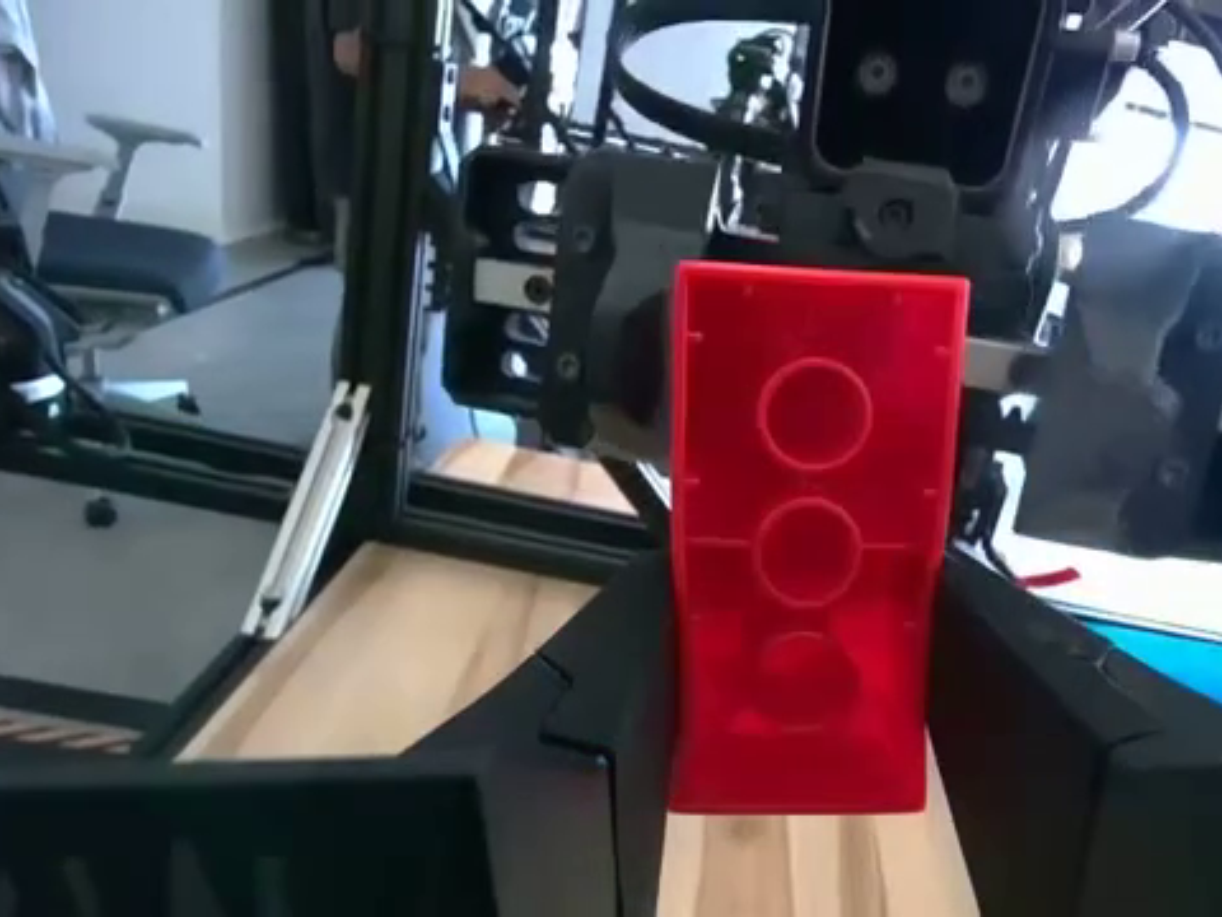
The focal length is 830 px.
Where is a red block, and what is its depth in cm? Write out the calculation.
Pixel: (818, 352)
Opposite edges: (799, 810), (822, 271)
Apparent size = sqrt((822 - 799)^2 + (810 - 271)^2) = 539 px
Actual size ≈ 6.3 cm
Distance from the camera = focal length * actual size / apparent size = 830 * 6.3 / 539 = 9.7 cm
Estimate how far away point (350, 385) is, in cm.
48.9
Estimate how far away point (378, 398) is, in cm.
49.3
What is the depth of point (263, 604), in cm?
43.6
